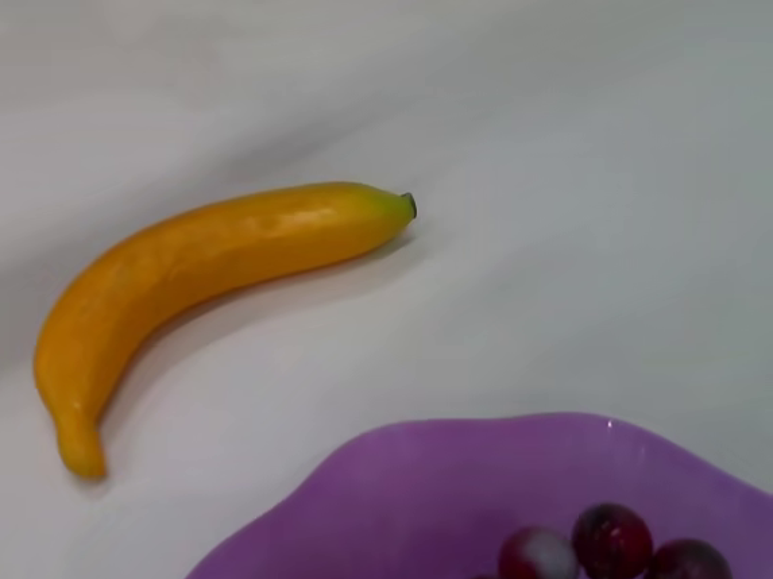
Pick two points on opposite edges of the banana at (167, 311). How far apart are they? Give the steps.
True size: about 15.2 cm
Opposite edges: (48, 410), (323, 183)
Apparent size = sqrt((323 - 48)^2 + (410 - 183)^2) = 357 px
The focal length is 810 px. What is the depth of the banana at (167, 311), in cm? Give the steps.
Distance from the camera = focal length * true size / apparent size = 810 * 15.2 / 357 = 34.5 cm
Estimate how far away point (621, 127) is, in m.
0.441
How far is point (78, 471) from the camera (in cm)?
31.4
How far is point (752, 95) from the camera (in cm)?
45.1
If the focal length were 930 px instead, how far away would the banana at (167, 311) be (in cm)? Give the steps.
Distance from the camera = focal length * true size / apparent size = 930 * 15.2 / 357 = 39.6 cm
